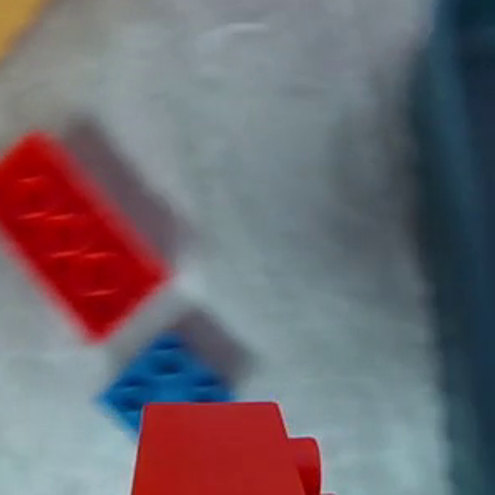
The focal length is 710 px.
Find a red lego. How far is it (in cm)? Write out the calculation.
Location: (34, 198)
Edge pixels: (2, 159), (133, 309)
Size in the image = sqrt((133 - 2)^2 + (309 - 159)^2) = 199 px
Actual size: about 6.3 cm
Distance = focal length * actual size / size in the image = 710 * 6.3 / 199 = 22.5 cm
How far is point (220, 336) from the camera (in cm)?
23.3
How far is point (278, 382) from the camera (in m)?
0.231
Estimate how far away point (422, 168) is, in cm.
23.5
